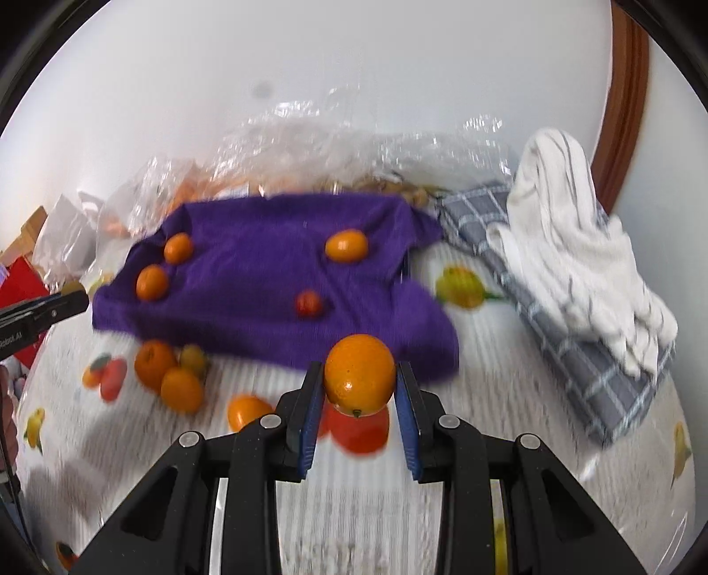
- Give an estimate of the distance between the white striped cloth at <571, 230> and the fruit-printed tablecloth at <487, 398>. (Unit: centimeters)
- 16.4 centimeters
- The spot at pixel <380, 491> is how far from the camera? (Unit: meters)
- 0.138 meters
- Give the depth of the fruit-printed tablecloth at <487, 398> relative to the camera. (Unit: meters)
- 0.176 meters
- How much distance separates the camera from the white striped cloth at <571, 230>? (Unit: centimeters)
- 18.2 centimeters
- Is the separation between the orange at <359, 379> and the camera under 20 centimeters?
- Yep
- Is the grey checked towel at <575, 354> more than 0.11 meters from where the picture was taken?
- Yep
